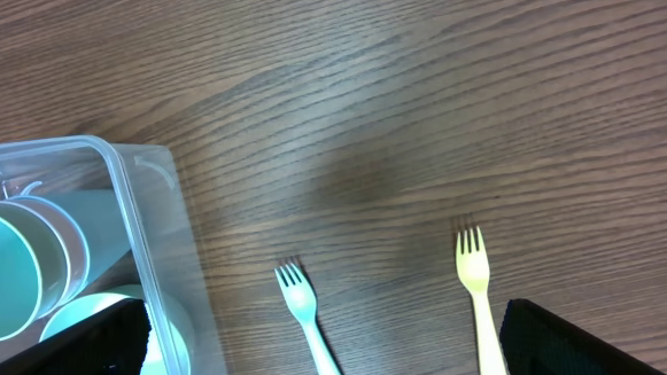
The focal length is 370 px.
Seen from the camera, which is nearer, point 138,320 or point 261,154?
point 138,320

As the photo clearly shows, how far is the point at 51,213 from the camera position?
0.215 metres

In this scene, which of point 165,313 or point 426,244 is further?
point 426,244

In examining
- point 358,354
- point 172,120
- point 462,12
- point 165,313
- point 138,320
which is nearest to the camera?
point 138,320

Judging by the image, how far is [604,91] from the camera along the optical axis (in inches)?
11.32

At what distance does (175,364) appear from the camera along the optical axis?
229 mm

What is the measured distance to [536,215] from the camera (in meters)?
0.305

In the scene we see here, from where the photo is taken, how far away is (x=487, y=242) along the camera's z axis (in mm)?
310

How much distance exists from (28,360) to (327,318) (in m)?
0.282

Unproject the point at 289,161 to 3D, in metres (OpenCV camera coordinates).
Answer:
(-0.036, -0.022, 0.305)

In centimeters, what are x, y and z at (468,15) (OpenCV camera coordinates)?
(10.2, -13.0, 28.2)

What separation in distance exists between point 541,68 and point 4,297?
1.275 feet

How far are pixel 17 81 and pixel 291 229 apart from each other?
26.3 centimetres

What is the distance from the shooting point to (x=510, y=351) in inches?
3.68

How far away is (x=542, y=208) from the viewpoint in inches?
11.96

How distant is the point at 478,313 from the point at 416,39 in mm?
227

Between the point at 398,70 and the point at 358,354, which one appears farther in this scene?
the point at 358,354

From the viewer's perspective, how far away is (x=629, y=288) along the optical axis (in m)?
0.312

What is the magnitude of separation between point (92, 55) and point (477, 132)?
1.042 ft

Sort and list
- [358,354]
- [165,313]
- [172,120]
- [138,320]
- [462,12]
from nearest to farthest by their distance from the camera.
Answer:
[138,320], [165,313], [462,12], [172,120], [358,354]

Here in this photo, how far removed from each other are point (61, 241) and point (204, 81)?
15.5cm

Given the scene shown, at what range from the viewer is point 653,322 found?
1.038 ft

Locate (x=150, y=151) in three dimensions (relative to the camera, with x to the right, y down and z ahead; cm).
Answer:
(-14.9, -2.9, 29.8)
